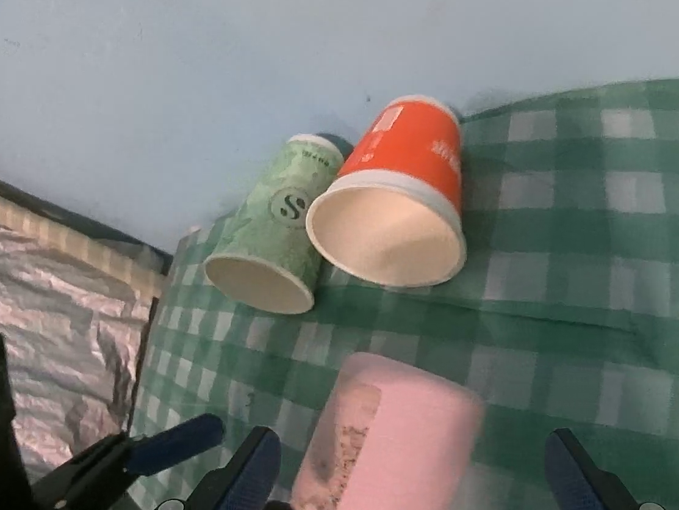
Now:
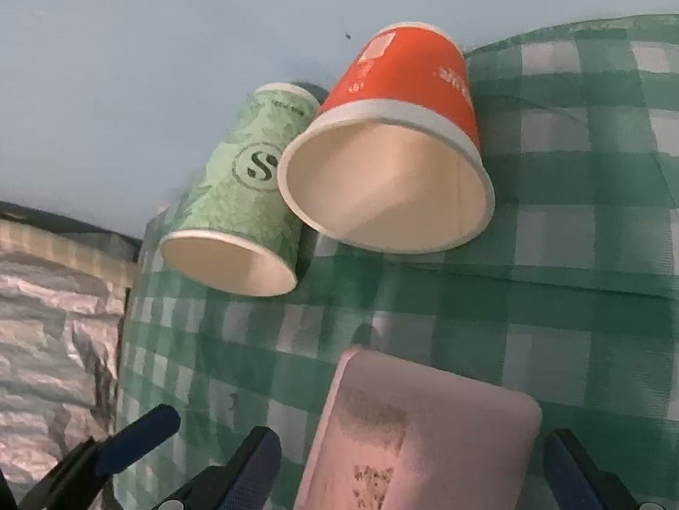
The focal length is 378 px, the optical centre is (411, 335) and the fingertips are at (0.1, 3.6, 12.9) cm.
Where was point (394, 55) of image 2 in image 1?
[398, 130]
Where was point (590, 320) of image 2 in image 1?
[538, 343]
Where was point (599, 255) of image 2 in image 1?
[549, 292]
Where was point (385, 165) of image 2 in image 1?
[385, 220]
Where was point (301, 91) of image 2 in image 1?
[326, 143]
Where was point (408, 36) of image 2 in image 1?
[412, 112]
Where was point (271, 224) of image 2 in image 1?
[297, 255]
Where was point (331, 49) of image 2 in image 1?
[353, 108]
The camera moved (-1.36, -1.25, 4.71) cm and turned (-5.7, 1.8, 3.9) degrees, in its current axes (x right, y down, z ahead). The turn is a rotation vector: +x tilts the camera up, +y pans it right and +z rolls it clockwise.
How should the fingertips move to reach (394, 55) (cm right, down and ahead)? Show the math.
Match in image 1: (398, 130)
Lens distortion: large, but it mostly cancels out here
Without the rotation = (398, 130) rotated by (5.7, -1.8, -3.9) degrees = (369, 80)
Shift in x = 369 - 394 = -25 px
Pixels from centre = 369 - 411 = -42 px
Depth = (focal length × move right - pixels from centre × move ahead) / shift = (378 × (-1.36) - (-42) × 4.71) / (-25) = (-514.08 - (-197.82)) / (-25) = -316.26 / (-25) = 12.7 cm
Right of the camera ≈ -0.7 cm
Down from the camera ≈ -11.8 cm
Offset = (right, down, depth) - fingertips = (-0.7, -11.8, 12.7) - (0.1, 3.6, 12.9) = (-0.8, -15.4, -0.2) cm
Would closing now pinch that exact spot? no
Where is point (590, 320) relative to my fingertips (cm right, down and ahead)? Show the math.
Match in image 1: (538, 343)
Lens distortion: too large to triangulate
Estimated depth ≈ 13.9 cm
Right of the camera ≈ 7.2 cm
Down from the camera ≈ -0.6 cm
Offset = (right, down, depth) - fingertips = (7.2, -0.6, 13.9) - (0.1, 3.6, 12.9) = (7.1, -4.2, 1.0) cm
Would closing now pinch that exact spot? no
